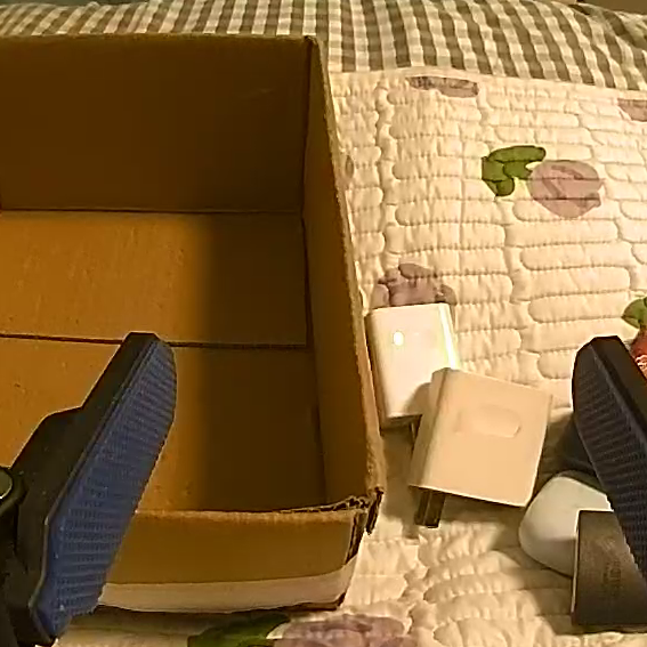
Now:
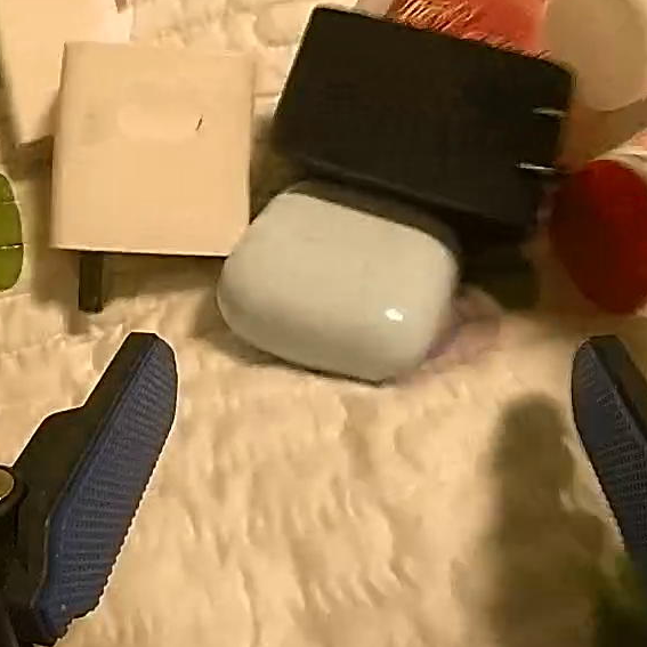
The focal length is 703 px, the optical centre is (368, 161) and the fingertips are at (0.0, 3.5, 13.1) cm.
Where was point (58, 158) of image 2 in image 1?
[428, 434]
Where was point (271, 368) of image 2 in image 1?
[542, 571]
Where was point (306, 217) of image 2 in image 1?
[577, 494]
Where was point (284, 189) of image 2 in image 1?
[558, 474]
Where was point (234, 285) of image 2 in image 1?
[533, 528]
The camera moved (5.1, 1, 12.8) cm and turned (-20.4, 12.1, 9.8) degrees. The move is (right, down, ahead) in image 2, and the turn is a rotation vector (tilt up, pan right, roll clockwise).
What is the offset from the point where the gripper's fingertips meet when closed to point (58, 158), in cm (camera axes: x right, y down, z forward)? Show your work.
In image 1: (428, 434)
Lens distortion: too large to triangulate
Estimated depth ≈ 15.6 cm
Right of the camera ≈ -7.4 cm
Down from the camera ≈ -0.1 cm
Offset = (right, down, depth) − fingertips = (-7.4, -0.1, 15.6) − (0.0, 3.5, 13.1) = (-7.4, -3.6, 2.5) cm
If I closed now, would that point be between the fingertips? no
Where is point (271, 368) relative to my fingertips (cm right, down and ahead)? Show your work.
In image 1: (542, 571)
Lens distortion: too large to triangulate
Estimated depth ≈ 14.3 cm
Right of the camera ≈ -2.1 cm
Down from the camera ≈ 4.4 cm
Offset = (right, down, depth) − fingertips = (-2.1, 4.4, 14.3) − (0.0, 3.5, 13.1) = (-2.1, 0.9, 1.2) cm
If I closed now, would that point be between the fingertips? maybe
